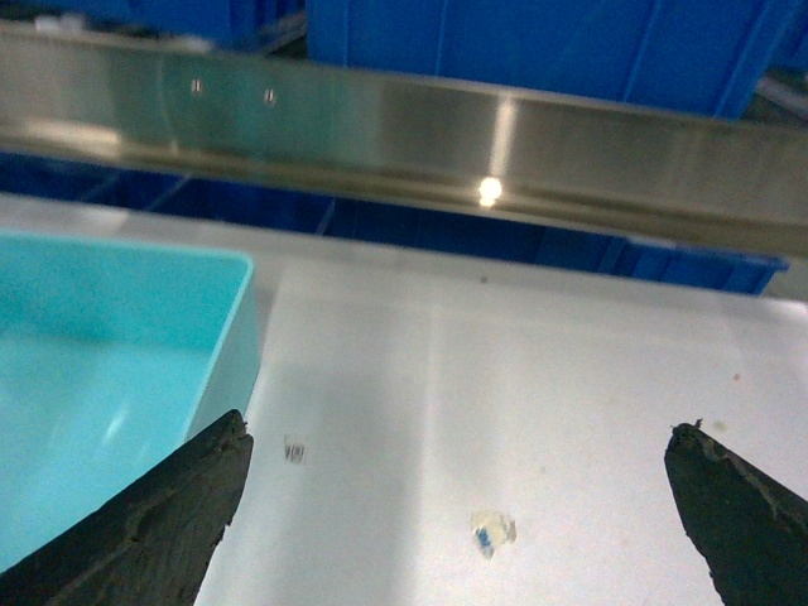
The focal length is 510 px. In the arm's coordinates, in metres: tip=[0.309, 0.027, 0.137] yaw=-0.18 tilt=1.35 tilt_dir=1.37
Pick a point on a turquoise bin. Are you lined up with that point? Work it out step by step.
Turquoise bin: at (130, 340)
Going straight down, the gripper lands: below the image
Error right in the image ~ -0.214 m
Error up in the image ~ 0.204 m
Image right, in the arm's axes = (cos(yaw), sin(yaw)) = (cos(-0.18), sin(-0.18)) = (0.984, -0.179)
Image up, in the arm's axes = (-sin(yaw), cos(yaw)) = (0.179, 0.984)
Move = error right * image right + error up * image up = -0.214 * (0.984, -0.179) + 0.204 * (0.179, 0.984) = (-0.174, 0.239) m
Target = tip + move = (0.309, 0.027) + (-0.174, 0.239) = (0.135, 0.266) m
Length of the move = sqrt((-0.174)**2 + 0.239**2) = 0.296 m
Lined up (within 0.02 m)? 0.296 >= 0.02, so no
